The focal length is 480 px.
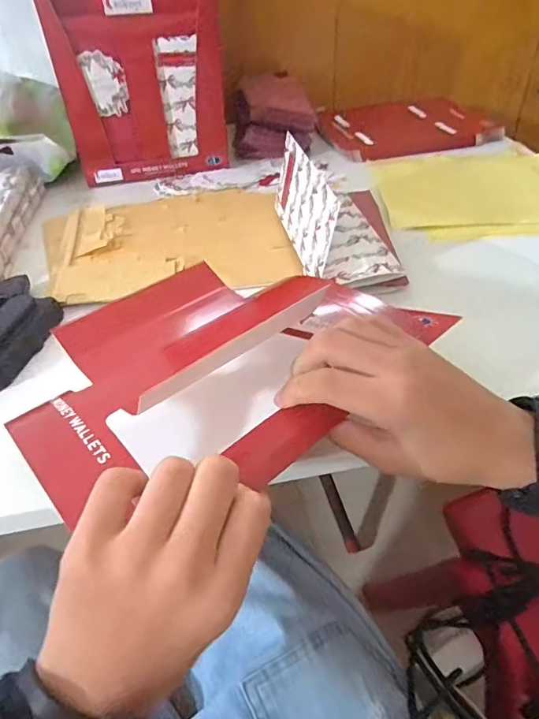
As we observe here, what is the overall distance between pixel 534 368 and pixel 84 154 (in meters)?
0.595

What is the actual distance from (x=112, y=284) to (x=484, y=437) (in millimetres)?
373

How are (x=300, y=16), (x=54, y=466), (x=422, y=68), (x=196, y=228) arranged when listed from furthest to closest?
1. (x=422, y=68)
2. (x=300, y=16)
3. (x=196, y=228)
4. (x=54, y=466)

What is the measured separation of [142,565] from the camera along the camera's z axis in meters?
0.173

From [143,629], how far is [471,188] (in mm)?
660

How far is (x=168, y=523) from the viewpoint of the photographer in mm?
180

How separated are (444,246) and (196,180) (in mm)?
341

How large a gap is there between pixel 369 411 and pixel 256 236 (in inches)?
13.76

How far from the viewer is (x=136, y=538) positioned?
0.177 meters

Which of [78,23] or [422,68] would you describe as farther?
[422,68]

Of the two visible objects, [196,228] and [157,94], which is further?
[157,94]

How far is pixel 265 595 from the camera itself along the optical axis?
1.141 ft

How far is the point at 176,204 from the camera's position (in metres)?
0.593

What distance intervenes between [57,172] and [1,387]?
387mm

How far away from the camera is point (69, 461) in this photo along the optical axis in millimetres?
239

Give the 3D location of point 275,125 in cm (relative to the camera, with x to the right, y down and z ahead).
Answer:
(0.8, -33.5, 68.8)

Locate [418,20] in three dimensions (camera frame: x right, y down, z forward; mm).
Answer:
(269, -610, 865)

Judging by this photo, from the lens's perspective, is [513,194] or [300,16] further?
[300,16]

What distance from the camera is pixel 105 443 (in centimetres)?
24.8

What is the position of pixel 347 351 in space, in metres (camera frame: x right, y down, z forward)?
(0.039, -0.004, 0.240)

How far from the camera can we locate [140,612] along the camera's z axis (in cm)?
17.2

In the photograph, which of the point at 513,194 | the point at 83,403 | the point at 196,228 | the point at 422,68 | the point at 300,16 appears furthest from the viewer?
the point at 422,68

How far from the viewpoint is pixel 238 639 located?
350 mm
